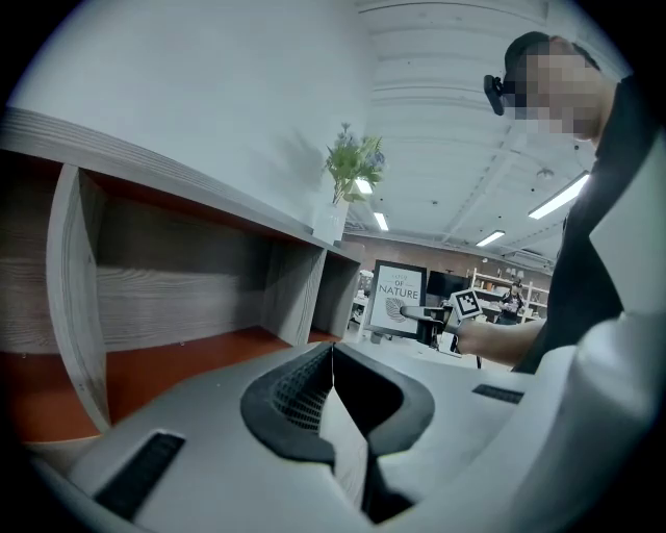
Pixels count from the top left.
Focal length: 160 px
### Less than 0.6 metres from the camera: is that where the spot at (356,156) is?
Yes

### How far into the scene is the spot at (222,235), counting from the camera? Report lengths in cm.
~23.2 centimetres

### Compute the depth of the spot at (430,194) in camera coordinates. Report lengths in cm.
~247.7 centimetres

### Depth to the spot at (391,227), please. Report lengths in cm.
~444.2 centimetres

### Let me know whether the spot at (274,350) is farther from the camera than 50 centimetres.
No

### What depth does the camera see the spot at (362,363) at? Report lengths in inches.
~3.1 inches

